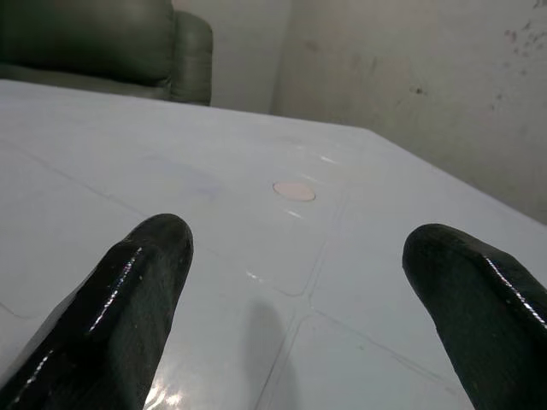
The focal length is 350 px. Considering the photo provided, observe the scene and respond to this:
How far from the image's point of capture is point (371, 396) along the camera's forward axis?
0.183 meters

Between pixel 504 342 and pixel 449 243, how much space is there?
0.025m

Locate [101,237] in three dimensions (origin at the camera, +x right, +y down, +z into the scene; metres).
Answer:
(-0.128, 0.023, 0.253)

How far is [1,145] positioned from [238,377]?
34.8 centimetres

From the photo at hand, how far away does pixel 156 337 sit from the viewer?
77 mm

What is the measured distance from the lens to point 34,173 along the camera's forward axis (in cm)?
31.6

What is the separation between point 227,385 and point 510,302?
0.143 meters

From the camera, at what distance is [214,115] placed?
2.225ft

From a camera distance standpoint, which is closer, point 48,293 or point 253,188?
point 48,293

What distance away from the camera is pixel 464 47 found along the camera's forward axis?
85.3 centimetres

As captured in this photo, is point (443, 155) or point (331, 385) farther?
point (443, 155)

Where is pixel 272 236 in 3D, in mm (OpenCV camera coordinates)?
(-4, 27, 309)

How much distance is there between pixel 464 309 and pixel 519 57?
0.942 metres

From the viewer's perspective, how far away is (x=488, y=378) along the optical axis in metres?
0.070

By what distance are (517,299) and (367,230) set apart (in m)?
0.306

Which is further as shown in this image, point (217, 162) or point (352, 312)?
point (217, 162)

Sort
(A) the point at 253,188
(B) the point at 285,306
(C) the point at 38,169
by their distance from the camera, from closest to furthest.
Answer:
(B) the point at 285,306
(C) the point at 38,169
(A) the point at 253,188

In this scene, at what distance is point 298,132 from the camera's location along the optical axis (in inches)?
28.46

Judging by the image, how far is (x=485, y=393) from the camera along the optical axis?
7.1 cm

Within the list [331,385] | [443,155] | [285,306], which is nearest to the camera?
[331,385]

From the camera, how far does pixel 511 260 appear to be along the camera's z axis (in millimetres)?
73

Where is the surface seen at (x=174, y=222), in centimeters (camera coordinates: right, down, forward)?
(-2.8, 0.5, 9.6)

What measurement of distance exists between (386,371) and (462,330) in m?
0.143
